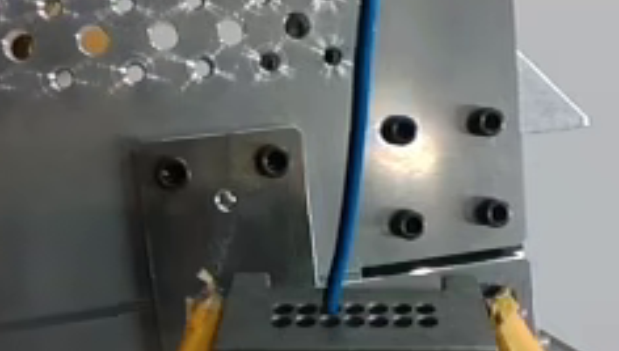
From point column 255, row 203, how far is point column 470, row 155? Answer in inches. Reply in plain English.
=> Approximately 2.9 inches.
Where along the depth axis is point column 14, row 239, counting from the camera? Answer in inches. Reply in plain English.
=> About 9.2 inches.
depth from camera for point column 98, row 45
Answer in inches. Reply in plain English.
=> Around 9.2 inches.
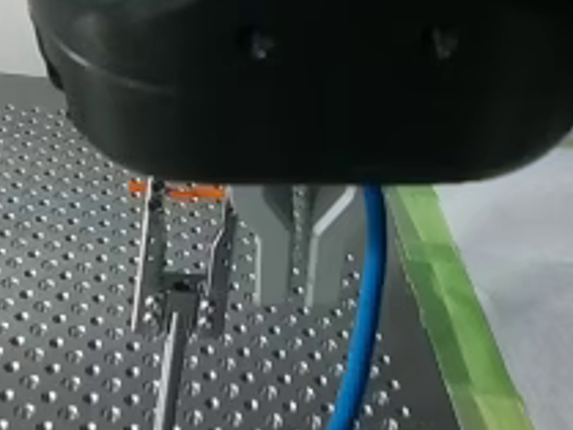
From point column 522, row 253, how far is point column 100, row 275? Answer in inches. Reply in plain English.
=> Approximately 11.9 inches.
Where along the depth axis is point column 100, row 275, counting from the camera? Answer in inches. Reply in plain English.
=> About 19.1 inches.
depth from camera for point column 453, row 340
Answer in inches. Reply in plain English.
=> Around 19.4 inches.
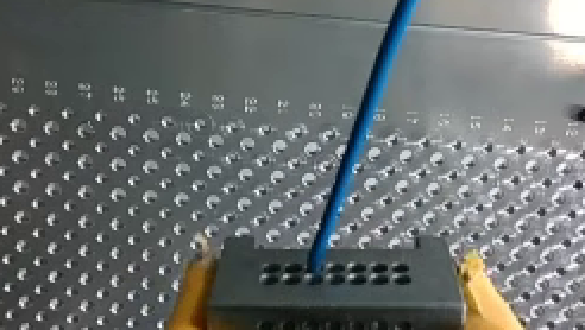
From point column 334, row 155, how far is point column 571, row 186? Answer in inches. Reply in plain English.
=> Approximately 6.0 inches.
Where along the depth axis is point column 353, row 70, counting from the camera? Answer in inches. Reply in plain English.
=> About 17.0 inches.
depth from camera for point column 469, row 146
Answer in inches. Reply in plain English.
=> Around 17.4 inches.
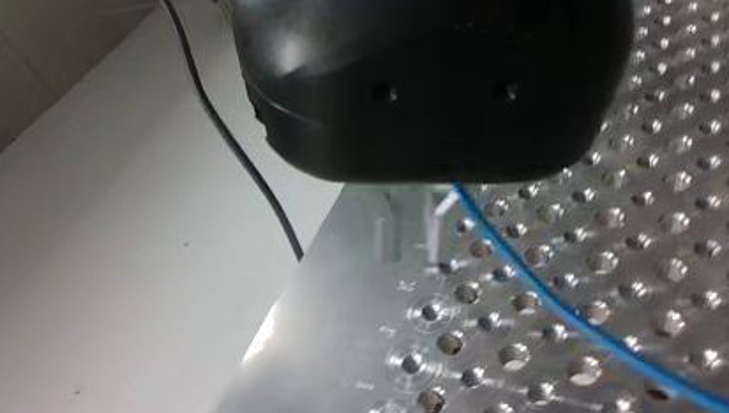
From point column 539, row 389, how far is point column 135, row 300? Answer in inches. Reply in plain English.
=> Approximately 48.6 inches.
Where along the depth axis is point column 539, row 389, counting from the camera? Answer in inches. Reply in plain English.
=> About 6.1 inches.
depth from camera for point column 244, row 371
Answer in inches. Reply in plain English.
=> Around 7.5 inches.
